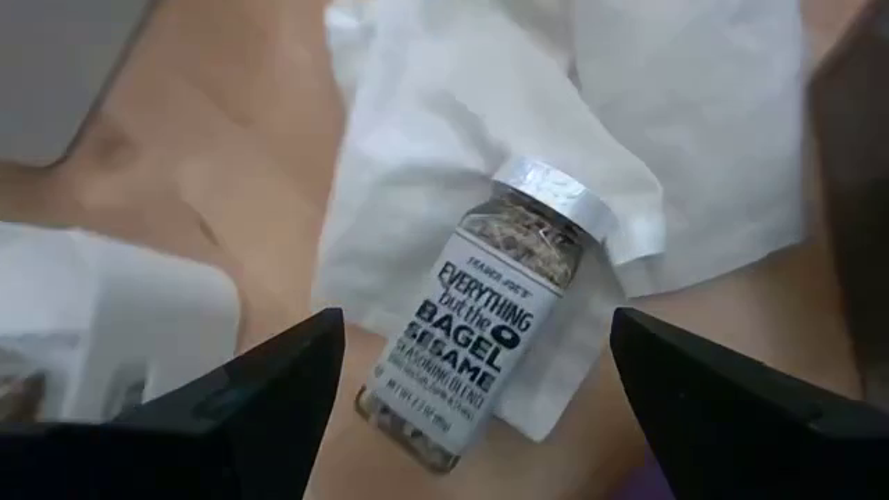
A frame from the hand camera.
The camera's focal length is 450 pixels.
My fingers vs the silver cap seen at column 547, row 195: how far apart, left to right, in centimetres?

2.3 cm right.

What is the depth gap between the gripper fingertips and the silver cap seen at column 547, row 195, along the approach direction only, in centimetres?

4.5 cm.

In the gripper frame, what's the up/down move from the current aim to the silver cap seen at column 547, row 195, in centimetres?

2.1 cm up.

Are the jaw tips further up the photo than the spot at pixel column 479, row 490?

Yes.

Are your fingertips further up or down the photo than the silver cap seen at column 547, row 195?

Down.

